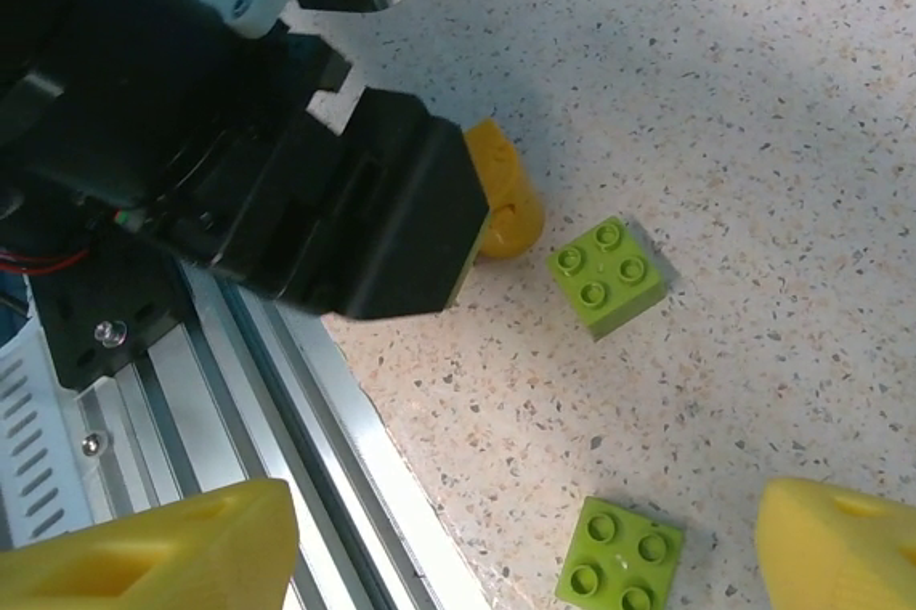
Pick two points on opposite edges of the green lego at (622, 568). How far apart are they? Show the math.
Real size ~ 3.1 cm
Endpoints: (569, 549), (669, 585)
Size in the image = sqrt((669 - 569)**2 + (585 - 549)**2) = 106 px
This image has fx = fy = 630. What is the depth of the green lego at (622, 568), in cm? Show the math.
Distance from the camera = focal length * real size / size in the image = 630 * 3.1 / 106 = 18.4 cm
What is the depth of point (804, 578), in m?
0.079
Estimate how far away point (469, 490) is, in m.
0.229
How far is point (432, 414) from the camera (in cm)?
24.4
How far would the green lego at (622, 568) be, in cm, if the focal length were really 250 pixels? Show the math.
Distance from the camera = focal length * real size / size in the image = 250 * 3.1 / 106 = 7.3 cm
